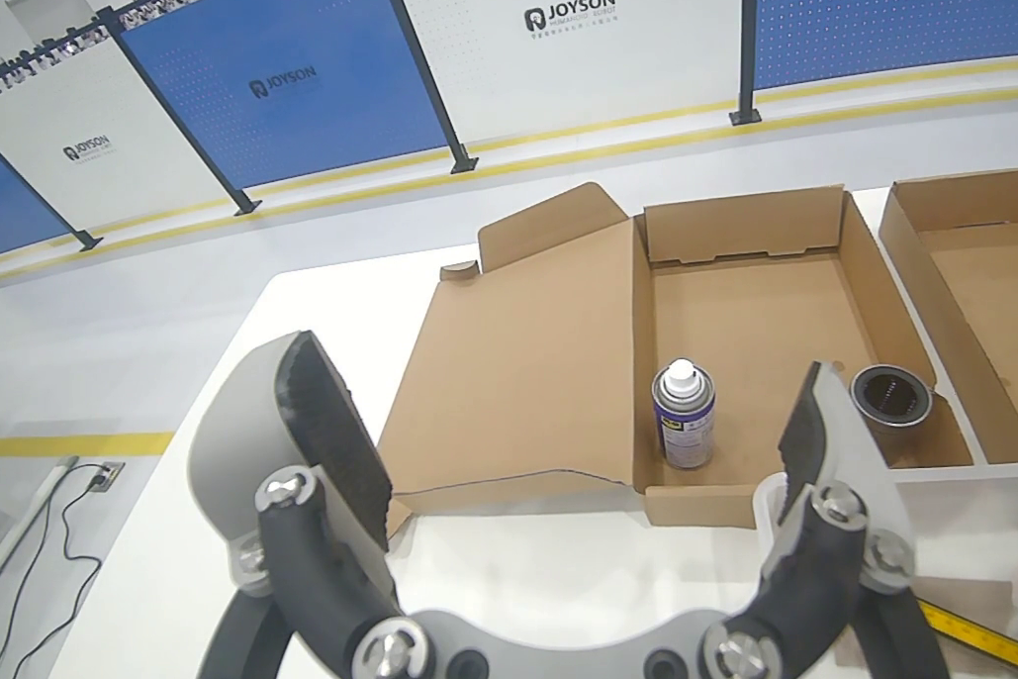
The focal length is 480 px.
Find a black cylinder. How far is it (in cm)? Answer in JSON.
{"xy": [892, 404], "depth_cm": 33.0}
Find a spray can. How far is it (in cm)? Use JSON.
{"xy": [683, 425], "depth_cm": 33.4}
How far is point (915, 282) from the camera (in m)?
0.43
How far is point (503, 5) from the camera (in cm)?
202.6
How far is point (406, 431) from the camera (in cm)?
47.1
